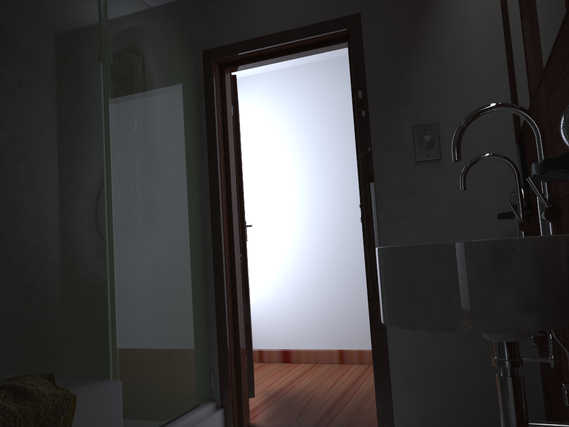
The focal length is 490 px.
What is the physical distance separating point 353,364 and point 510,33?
2740 millimetres

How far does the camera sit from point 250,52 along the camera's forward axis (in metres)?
2.58

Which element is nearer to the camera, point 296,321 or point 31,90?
point 31,90

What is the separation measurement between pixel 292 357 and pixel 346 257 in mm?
925

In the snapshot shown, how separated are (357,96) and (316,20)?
17.8 inches

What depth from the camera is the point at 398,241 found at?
2.22 m

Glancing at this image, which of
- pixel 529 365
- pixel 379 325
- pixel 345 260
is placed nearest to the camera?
pixel 529 365

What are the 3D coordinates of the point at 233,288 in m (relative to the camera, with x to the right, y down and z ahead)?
(-0.27, 0.40, 2.59)

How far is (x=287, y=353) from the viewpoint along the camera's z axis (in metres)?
4.02

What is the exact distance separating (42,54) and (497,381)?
2057 mm

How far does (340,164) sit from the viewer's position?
398 cm

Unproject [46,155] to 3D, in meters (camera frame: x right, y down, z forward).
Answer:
(-0.97, -0.24, 2.02)

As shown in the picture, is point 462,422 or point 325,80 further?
point 325,80

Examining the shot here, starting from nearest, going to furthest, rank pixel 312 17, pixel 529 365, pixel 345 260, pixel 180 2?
pixel 529 365, pixel 312 17, pixel 180 2, pixel 345 260

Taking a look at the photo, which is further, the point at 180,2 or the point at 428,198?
the point at 180,2

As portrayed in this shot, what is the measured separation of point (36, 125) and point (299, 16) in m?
1.34

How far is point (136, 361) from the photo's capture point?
198 centimetres

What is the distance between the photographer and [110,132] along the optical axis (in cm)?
192

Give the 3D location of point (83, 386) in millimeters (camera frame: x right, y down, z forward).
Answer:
(-714, 614, 1747)

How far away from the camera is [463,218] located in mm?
2130

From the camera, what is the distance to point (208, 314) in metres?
2.54

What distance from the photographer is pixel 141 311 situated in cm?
204

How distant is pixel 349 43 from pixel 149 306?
1.57 m
